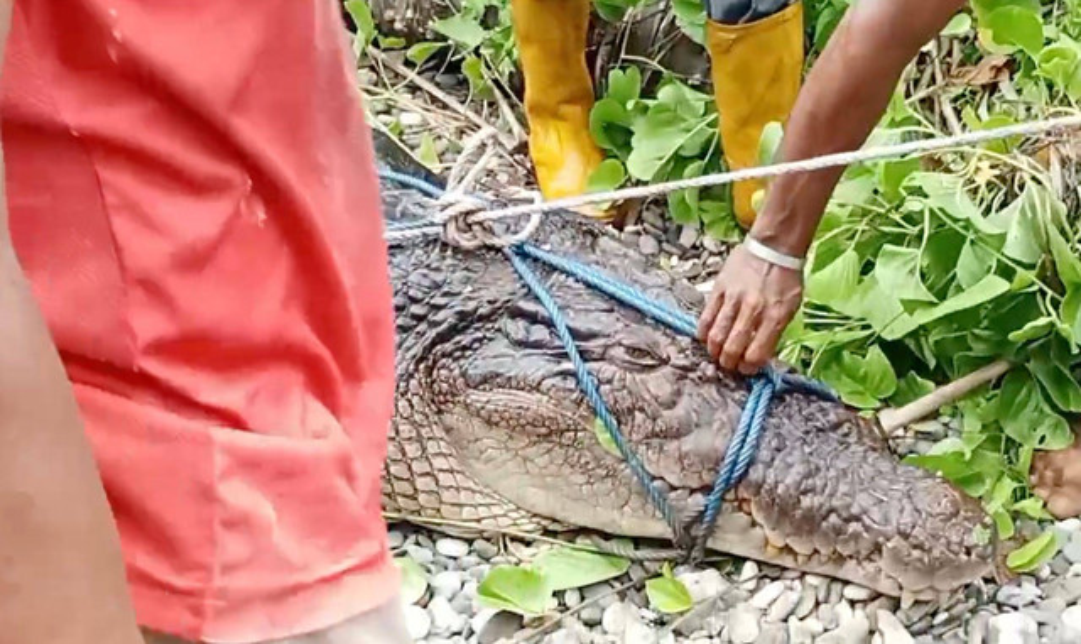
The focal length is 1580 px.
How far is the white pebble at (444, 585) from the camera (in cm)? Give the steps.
Edges: (429, 582), (463, 582)
Physical size ≈ 3.8 cm
Apparent size = 463 − 429 = 34 px
Depth = focal length × physical size ÷ apparent size = 1580 × 3.8 ÷ 34 = 176.6 cm
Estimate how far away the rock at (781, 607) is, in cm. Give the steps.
Edges: (797, 590), (770, 622)
Physical size ≈ 4.3 cm
Apparent size = √((797 − 770)² + (622 − 590)²) = 42 px
Depth = focal length × physical size ÷ apparent size = 1580 × 4.3 ÷ 42 = 161.8 cm
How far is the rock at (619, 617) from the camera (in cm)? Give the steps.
Edges: (618, 601), (618, 638)
Physical size ≈ 3.9 cm
Apparent size = 638 − 601 = 37 px
Depth = focal length × physical size ÷ apparent size = 1580 × 3.9 ÷ 37 = 166.5 cm
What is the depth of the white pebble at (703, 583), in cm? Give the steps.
Edges: (692, 600), (725, 578)
Physical size ≈ 4.3 cm
Apparent size = √((725 − 692)² + (600 − 578)²) = 40 px
Depth = focal length × physical size ÷ apparent size = 1580 × 4.3 ÷ 40 = 169.8 cm
